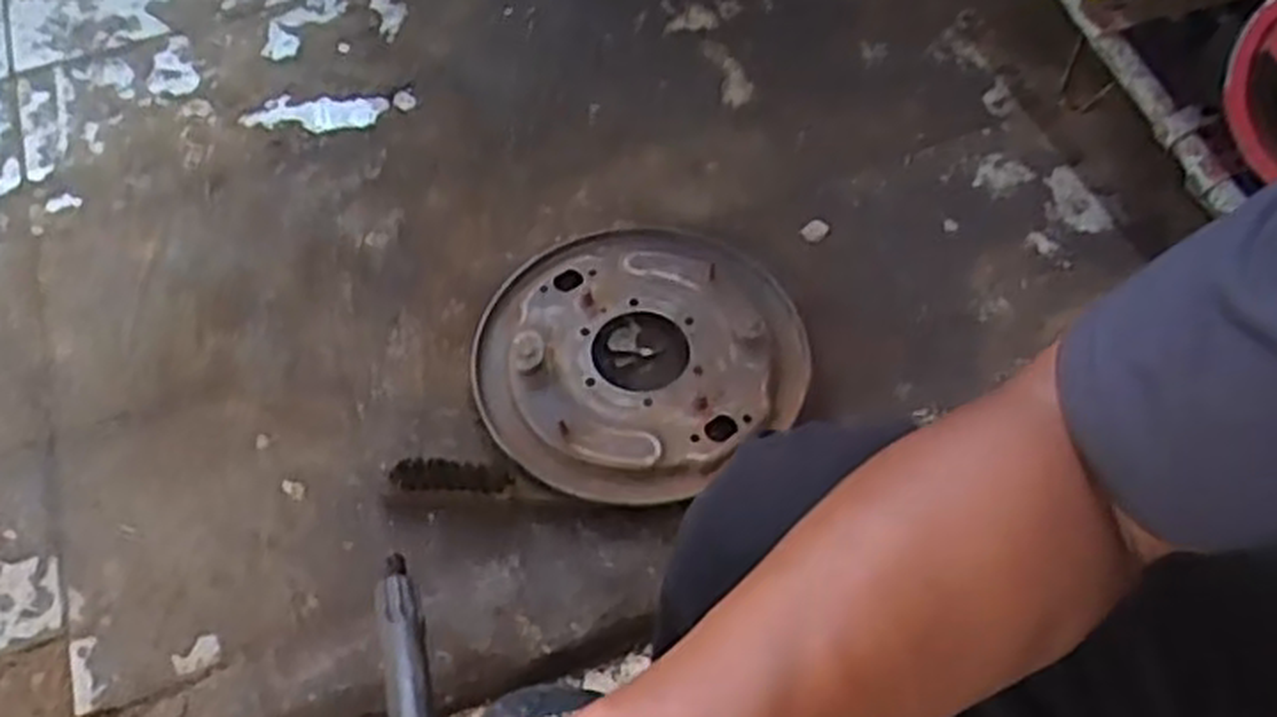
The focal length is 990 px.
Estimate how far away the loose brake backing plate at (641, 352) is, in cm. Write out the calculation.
Opposite edges: (471, 367), (811, 367)
Actual span ≈ 31.2 cm
Apparent span = 811 - 471 = 340 px
Distance = focal length · actual span / apparent span = 990 · 31.2 / 340 = 90.8 cm
